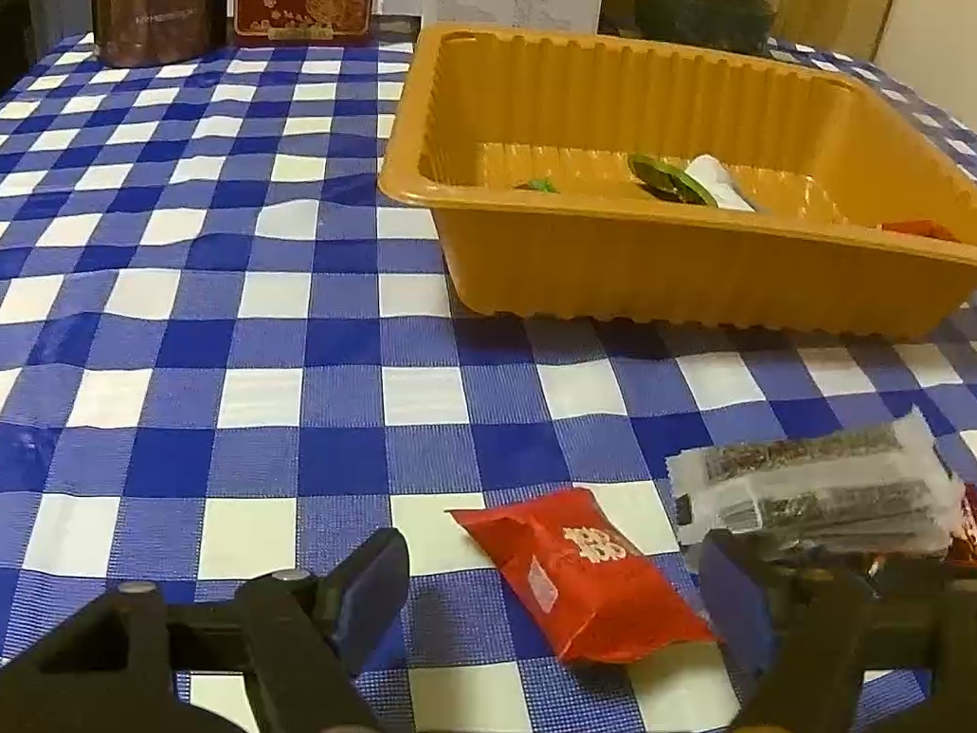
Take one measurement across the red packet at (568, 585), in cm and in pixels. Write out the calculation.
Real size ≈ 3.0 cm
Opposite edges: (530, 614), (629, 541)
Size in the image = √((629 - 530)² + (614 - 541)²) = 123 px
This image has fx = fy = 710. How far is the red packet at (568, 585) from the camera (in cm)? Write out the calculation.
Depth = focal length × real size / size in the image = 710 × 3.0 / 123 = 17.3 cm
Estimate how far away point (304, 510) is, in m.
0.19
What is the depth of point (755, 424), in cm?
24.7
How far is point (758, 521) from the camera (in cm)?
18.7
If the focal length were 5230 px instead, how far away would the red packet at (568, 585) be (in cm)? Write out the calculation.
Depth = focal length × real size / size in the image = 5230 × 3.0 / 123 = 127.6 cm
